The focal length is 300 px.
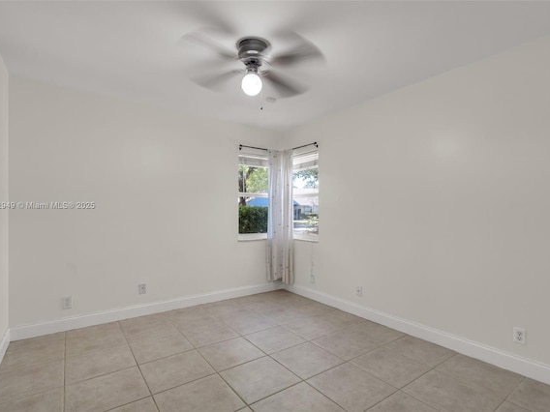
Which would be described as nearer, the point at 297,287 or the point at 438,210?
the point at 438,210

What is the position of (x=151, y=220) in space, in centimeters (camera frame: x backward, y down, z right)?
(-369, 17, -151)

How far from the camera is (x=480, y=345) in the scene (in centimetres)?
249

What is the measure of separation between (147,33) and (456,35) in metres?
2.22

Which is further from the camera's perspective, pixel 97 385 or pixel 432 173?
pixel 432 173

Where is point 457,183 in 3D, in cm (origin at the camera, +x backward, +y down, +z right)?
(-267, -21, 165)

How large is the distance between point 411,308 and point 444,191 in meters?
1.23

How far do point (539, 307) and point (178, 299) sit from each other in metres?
3.65

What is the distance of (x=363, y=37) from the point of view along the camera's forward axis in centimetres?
217

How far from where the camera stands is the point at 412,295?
3.01 metres

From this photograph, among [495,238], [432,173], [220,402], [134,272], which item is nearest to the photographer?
[220,402]

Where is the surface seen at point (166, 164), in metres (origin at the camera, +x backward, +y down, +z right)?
(-3.80, -0.52, -1.37)

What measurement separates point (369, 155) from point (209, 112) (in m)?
2.11

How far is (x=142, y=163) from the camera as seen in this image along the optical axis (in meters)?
3.64

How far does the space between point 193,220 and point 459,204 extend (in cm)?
308

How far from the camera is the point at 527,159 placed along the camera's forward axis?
2251mm

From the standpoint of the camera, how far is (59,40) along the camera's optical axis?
7.46 feet

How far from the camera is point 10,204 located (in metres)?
2.92

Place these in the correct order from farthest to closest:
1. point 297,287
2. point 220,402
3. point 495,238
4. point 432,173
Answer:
point 297,287
point 432,173
point 495,238
point 220,402

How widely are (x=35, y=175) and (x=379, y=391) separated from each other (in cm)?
364

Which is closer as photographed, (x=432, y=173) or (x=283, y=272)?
(x=432, y=173)

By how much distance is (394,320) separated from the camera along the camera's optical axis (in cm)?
315

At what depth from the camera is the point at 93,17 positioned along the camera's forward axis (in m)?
2.00
